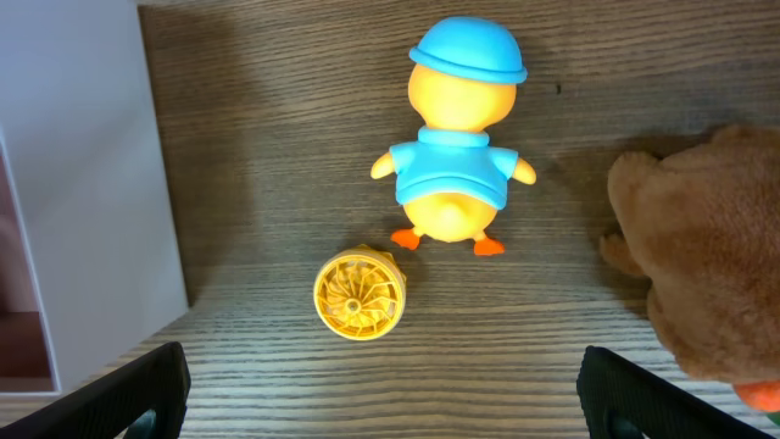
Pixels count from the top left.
True or false: from the camera, it is false that the yellow duck is left of the brown plush toy?
False
Along the camera's left-right direction, which way would the yellow duck have to move to get farther from the brown plush toy: right or left?
Left
If the photo is revealed on screen with a downward wipe, which of the brown plush toy or the yellow toy wheel shows up first?
The brown plush toy
